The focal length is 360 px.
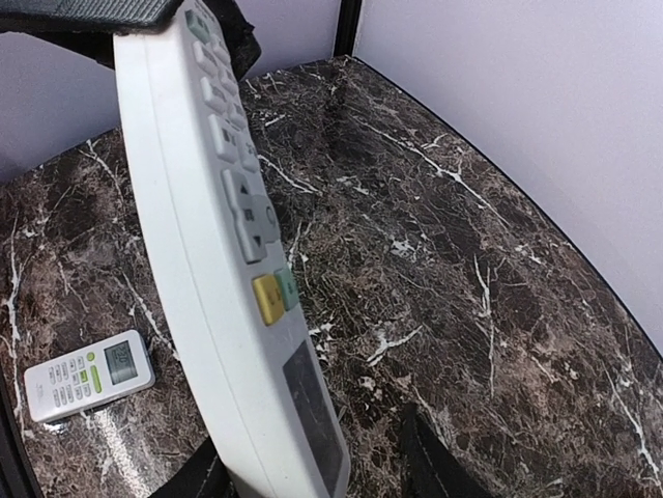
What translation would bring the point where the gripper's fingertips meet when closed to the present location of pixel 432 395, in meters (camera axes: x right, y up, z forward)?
(0.105, -0.087, 0.214)

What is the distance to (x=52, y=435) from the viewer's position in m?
0.236

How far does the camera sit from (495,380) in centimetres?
32.1

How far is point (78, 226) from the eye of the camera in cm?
36.1

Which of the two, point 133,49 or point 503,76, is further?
point 503,76

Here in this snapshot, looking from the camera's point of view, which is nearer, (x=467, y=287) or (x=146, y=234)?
(x=146, y=234)

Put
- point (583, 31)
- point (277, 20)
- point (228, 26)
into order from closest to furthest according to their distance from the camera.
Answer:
point (228, 26) → point (583, 31) → point (277, 20)

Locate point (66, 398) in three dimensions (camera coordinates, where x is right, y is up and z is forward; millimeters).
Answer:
(-230, -135, 244)

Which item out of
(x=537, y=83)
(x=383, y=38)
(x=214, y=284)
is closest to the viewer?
(x=214, y=284)

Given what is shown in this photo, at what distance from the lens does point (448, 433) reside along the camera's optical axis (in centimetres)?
28.9

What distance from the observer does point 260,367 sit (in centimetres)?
6.2

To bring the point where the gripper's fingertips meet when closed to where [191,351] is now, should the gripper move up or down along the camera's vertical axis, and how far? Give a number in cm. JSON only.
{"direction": "up", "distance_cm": 3.2}

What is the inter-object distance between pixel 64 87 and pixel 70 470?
0.495 metres

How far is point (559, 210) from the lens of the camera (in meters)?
0.461

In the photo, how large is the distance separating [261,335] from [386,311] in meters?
0.301

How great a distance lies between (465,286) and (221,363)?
0.365m

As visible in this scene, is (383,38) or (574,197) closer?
(574,197)

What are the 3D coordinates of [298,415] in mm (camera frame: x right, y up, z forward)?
(-5, -34, 68)

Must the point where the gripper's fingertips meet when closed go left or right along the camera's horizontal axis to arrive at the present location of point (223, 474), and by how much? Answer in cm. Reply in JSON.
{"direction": "left", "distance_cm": 2.3}

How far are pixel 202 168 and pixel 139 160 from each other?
0.051 ft

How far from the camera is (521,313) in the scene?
36.7cm

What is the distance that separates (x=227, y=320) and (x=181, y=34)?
62 millimetres

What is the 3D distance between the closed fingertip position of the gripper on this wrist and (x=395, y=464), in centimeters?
23.2

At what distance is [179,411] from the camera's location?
0.274 metres

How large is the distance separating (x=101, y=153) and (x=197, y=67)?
47.1 centimetres

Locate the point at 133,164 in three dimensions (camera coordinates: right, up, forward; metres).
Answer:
(-0.039, 0.018, 0.066)

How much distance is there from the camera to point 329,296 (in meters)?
0.354
